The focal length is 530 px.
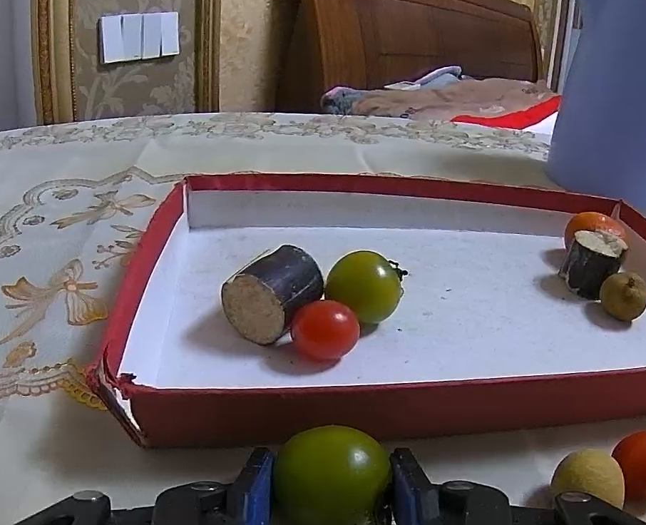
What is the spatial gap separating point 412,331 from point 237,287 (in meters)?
0.085

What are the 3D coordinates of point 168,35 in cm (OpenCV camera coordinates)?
(-30.3, -45.8, 96.4)

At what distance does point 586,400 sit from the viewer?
185mm

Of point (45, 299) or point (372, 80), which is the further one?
point (372, 80)

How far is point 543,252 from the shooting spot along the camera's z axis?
33.9cm

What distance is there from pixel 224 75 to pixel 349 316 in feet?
3.547

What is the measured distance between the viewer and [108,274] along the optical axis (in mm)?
278

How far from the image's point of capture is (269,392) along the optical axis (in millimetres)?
159

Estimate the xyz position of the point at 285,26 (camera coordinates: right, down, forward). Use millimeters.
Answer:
(-95, -605, 1269)

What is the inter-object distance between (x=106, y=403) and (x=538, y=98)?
187.7 centimetres

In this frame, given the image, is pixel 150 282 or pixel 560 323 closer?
pixel 150 282

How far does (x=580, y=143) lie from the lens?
0.481 meters

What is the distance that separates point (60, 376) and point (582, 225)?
31.2 centimetres

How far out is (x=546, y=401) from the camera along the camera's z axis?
180mm

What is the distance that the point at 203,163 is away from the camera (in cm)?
46.7

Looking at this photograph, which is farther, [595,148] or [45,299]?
[595,148]

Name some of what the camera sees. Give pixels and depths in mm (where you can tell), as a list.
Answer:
- red tomato (324, 329): 212 mm
- mandarin (597, 226): 314 mm
- red box (450, 404): 173 mm
- pale longan (587, 481)
- brown longan (623, 297): 260 mm
- green tomato (329, 477): 127 mm

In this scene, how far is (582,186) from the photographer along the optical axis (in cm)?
48.4
